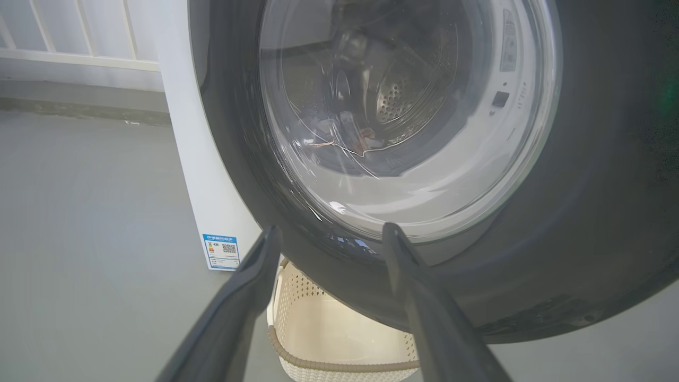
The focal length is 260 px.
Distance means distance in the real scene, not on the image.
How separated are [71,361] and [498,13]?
84.1 centimetres

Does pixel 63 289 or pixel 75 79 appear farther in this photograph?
pixel 75 79

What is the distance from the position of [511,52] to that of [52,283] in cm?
93.6

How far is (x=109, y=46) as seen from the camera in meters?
0.94

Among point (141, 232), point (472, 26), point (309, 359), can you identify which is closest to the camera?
point (472, 26)

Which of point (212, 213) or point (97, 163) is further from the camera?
point (97, 163)

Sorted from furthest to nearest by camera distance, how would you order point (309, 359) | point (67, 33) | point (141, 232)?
point (67, 33)
point (141, 232)
point (309, 359)

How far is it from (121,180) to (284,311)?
716mm

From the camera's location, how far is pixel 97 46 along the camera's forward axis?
0.94 metres

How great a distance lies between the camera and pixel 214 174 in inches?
16.83

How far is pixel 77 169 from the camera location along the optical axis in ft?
2.67

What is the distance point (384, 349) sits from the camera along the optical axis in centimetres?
50.0

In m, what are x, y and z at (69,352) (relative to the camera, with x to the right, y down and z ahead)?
(-0.466, 0.289, 0.419)

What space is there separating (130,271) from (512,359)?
2.712ft

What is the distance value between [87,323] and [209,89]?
1.662 feet

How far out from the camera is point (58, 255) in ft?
1.84

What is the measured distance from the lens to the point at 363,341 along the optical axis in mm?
508

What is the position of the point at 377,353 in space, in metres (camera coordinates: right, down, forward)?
(0.075, 0.321, 0.493)

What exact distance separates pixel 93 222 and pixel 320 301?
0.63 meters

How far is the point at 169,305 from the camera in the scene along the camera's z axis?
0.51m

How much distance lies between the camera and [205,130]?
1.267 feet

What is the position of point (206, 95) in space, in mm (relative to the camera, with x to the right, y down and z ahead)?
(-169, -115, 329)

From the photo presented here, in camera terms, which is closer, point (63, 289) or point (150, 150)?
point (63, 289)
